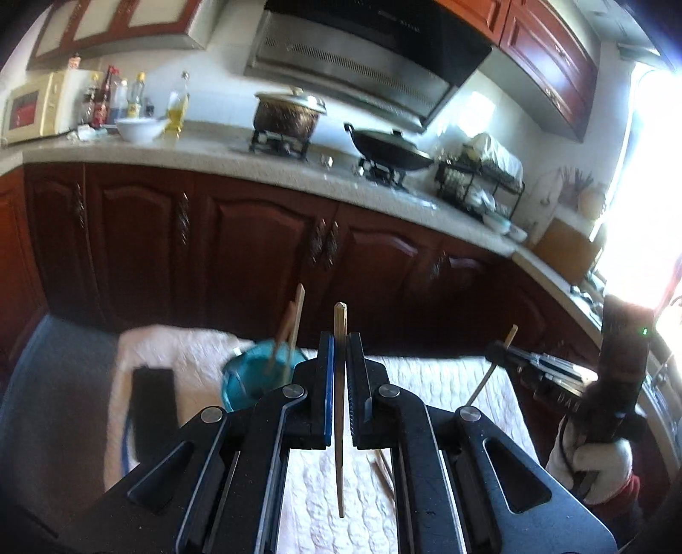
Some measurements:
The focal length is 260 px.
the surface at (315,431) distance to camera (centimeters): 6.7
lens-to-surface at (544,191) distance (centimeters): 123.6
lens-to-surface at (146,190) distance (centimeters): 55.6
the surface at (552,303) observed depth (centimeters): 73.0
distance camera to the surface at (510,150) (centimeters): 122.2
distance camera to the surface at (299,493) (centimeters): 27.8
